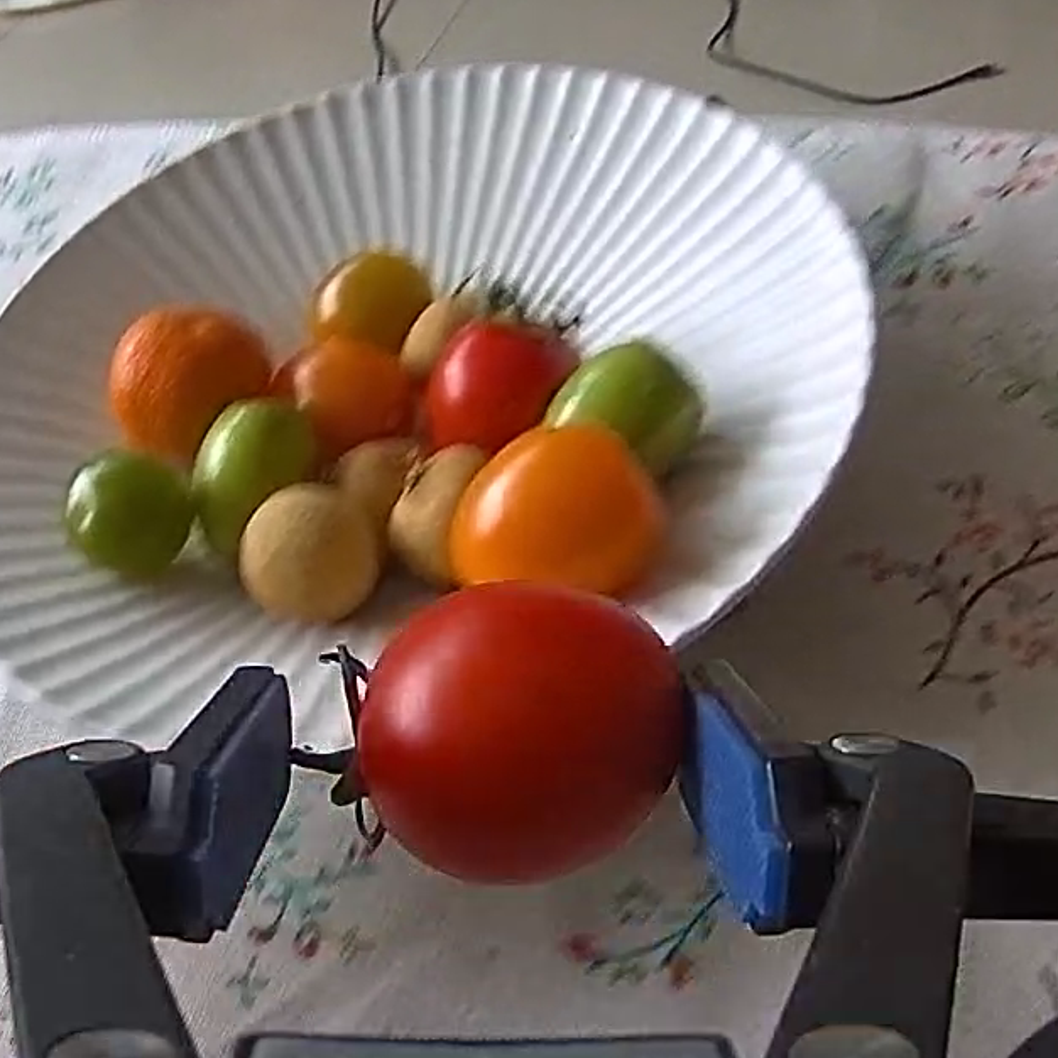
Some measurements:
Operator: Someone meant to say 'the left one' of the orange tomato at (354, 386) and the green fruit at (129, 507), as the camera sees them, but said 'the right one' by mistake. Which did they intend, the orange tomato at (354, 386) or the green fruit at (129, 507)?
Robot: The green fruit
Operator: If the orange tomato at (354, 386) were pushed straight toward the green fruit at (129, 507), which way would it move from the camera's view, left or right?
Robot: Left
